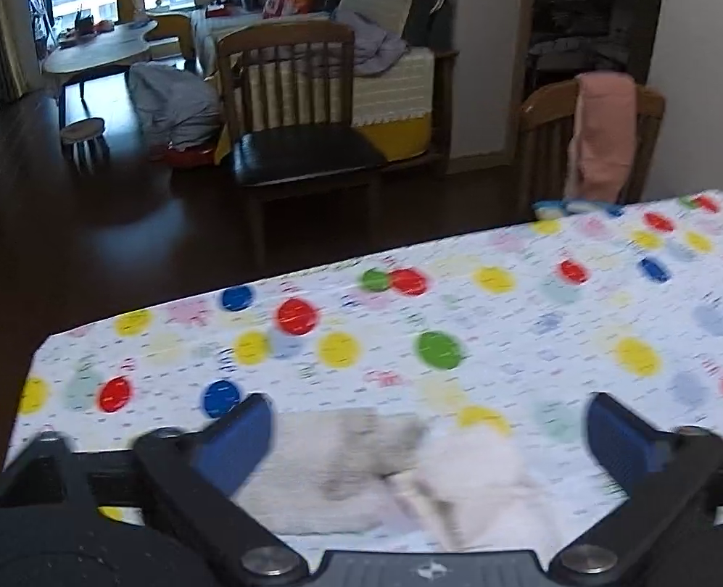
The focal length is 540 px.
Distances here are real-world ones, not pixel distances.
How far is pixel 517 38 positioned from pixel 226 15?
234.9cm

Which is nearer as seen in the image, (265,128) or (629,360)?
(629,360)

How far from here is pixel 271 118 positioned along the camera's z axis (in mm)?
1786

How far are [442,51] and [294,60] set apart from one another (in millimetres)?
641

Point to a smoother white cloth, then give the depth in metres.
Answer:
[479,484], 0.388 metres

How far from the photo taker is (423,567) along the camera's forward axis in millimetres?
62

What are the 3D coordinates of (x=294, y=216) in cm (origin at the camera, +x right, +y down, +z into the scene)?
(-25.2, -28.6, 201.4)

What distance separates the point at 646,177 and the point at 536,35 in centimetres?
241.3

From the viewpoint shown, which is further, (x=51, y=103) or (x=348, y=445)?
(x=51, y=103)

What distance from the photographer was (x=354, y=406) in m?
0.47

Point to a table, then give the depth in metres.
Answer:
[508,310], 0.553 metres

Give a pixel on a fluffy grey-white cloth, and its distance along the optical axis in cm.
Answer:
[334, 466], 39.5 cm

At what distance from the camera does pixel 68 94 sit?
3.22 metres

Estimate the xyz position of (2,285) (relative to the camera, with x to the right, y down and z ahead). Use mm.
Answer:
(-1468, -17, 1861)

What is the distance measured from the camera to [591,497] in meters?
0.38

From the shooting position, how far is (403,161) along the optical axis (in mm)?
2127

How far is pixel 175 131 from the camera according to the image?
91.72 inches

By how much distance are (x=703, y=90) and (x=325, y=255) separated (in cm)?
126.6

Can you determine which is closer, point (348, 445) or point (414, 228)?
point (348, 445)

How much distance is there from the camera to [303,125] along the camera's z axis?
1.78 metres
